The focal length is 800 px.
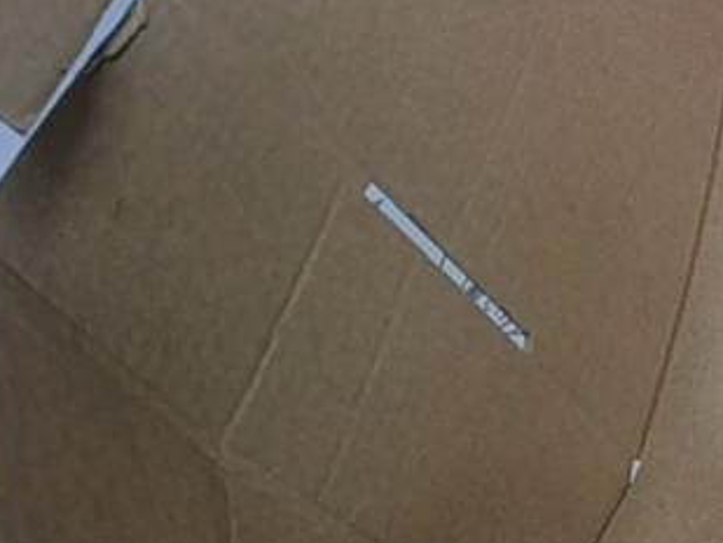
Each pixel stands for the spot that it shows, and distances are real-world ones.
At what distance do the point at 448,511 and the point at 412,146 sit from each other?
0.08 meters

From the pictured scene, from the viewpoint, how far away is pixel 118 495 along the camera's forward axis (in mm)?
89

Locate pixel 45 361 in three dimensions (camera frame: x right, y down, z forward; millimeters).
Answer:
(-40, 12, 95)

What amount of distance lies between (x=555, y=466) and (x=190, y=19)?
0.13 metres

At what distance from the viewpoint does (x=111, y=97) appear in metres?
0.12

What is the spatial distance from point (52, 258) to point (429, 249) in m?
0.08

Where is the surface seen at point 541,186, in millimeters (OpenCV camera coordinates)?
(45, -21, 196)

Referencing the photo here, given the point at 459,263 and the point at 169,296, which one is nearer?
the point at 169,296

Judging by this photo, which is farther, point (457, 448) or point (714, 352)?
point (714, 352)

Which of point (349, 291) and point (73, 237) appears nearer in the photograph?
point (73, 237)

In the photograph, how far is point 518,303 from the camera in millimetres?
187

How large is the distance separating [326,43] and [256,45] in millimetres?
17

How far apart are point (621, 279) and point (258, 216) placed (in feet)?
0.39

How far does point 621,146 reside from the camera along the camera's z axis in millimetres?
223

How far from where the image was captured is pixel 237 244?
0.451 feet

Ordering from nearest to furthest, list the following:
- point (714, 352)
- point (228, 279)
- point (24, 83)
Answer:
1. point (24, 83)
2. point (228, 279)
3. point (714, 352)

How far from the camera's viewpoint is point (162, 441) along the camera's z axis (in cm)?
11.5

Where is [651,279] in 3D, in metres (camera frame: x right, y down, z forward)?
(0.087, 0.003, 0.228)

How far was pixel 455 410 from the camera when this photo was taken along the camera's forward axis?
0.17 m

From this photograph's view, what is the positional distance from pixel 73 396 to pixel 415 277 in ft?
0.28

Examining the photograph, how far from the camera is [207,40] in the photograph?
5.38 inches

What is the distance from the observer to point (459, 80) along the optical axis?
0.18 metres

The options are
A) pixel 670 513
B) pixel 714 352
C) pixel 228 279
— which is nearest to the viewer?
pixel 228 279
